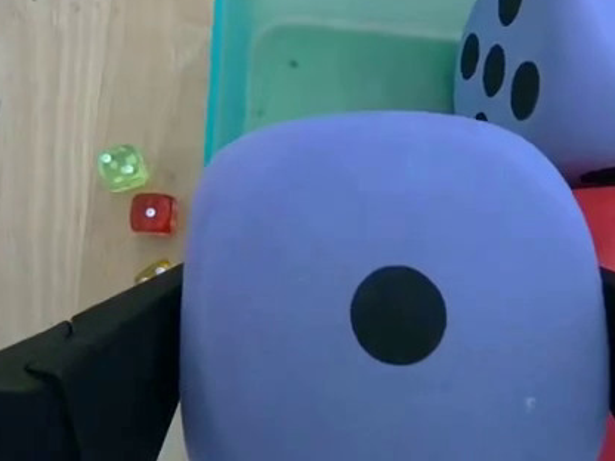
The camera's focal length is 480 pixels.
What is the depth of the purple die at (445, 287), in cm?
8.3
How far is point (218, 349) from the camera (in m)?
0.077
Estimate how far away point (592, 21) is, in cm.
12.6
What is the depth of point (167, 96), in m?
0.185
